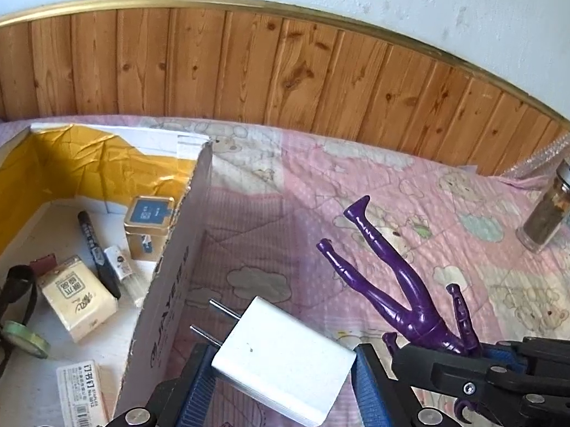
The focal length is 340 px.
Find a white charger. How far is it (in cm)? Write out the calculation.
Pixel: (275, 359)
Edges: (246, 393), (292, 316)
Apparent size = sqrt((292 - 246)**2 + (393 - 316)**2) = 90 px
True size ~ 3.1 cm
Depth = focal length * true size / apparent size = 340 * 3.1 / 90 = 11.7 cm
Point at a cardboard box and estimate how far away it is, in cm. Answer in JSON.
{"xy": [16, 206], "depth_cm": 29.2}
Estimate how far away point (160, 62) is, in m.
0.468
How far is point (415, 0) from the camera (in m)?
0.405
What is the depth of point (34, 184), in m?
0.314
